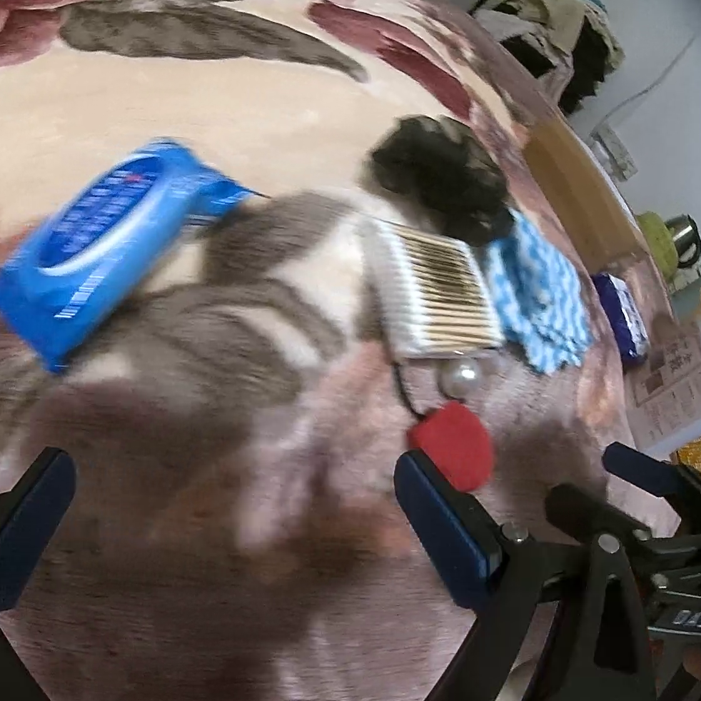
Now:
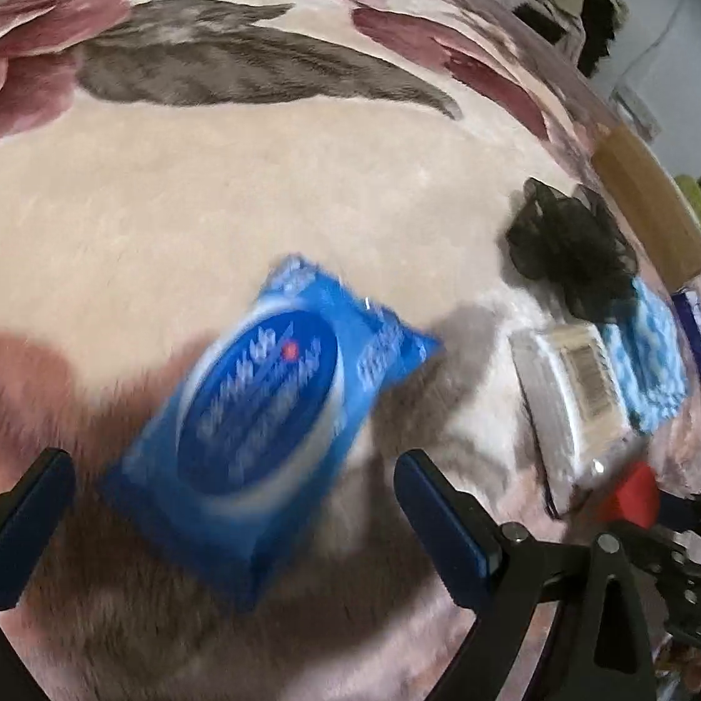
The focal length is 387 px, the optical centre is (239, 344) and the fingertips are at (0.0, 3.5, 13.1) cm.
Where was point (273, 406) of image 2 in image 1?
[107, 208]
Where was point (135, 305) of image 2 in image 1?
[47, 177]
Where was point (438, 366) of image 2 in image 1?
[269, 227]
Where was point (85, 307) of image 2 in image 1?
[13, 177]
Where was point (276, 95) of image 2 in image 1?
[207, 53]
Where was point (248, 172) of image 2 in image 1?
[161, 101]
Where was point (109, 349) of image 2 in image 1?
[20, 202]
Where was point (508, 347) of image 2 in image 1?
[353, 232]
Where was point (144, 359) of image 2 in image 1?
[42, 209]
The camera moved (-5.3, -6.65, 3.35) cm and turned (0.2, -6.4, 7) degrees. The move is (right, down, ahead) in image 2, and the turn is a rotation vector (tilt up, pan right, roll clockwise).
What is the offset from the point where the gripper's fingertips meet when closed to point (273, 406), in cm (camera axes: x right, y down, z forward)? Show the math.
Match in image 1: (107, 208)
Lens distortion: significant, but it mostly cancels in the depth
Without the rotation = (107, 208) rotated by (-0.2, 6.4, -7) degrees = (139, 228)
Parallax in y = 228 - 406 = -178 px
Pixels from centre = 228 - 344 = -116 px
Depth = (focal length × move down - pixels from centre × move ahead) / parallax = (387 × (-6.65) - (-116) × 3.35) / (-178) = (-2573.55 - (-388.6)) / (-178) = -2184.95 / (-178) = 12.3 cm
Right of the camera = (x - centre x) × depth / focal length = (273 - 239) × 12.3 / 387 = 1.1 cm
Down from the camera = (y - centre y) × depth / focal length = (406 - 344) × 12.3 / 387 = 2.0 cm
From the fingertips = (right, down, depth) - fingertips = (1.1, 2.0, 12.3) - (0.0, 3.5, 13.1) = (1.1, -1.5, -0.8) cm
Between the fingers? maybe
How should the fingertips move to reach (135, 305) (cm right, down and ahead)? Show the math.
Match in image 1: (47, 177)
Lens distortion: too large to triangulate
Depth ≈ 16.9 cm
Right of the camera ≈ -4.7 cm
Down from the camera ≈ -1.7 cm
From the fingertips = (right, down, depth) - fingertips = (-4.7, -1.7, 16.9) - (0.0, 3.5, 13.1) = (-4.7, -5.2, 3.8) cm
Between the fingers? no
